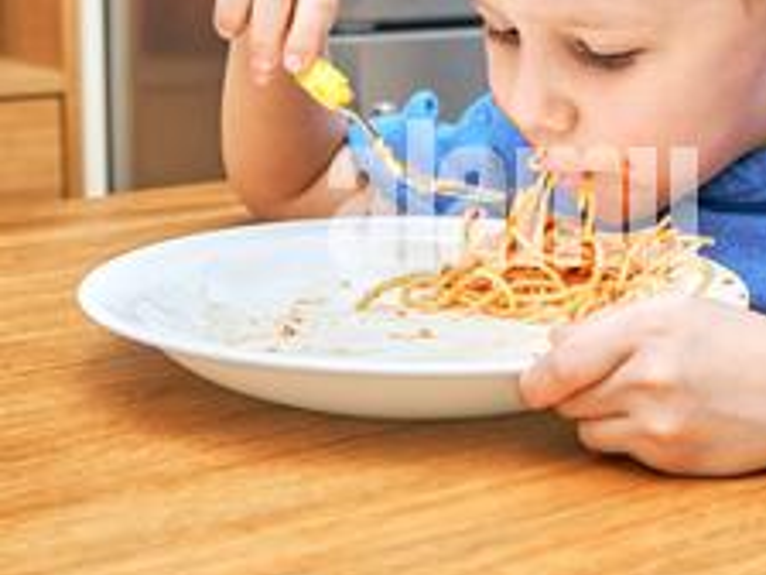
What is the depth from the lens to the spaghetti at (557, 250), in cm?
92.0
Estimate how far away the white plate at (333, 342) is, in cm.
87.5
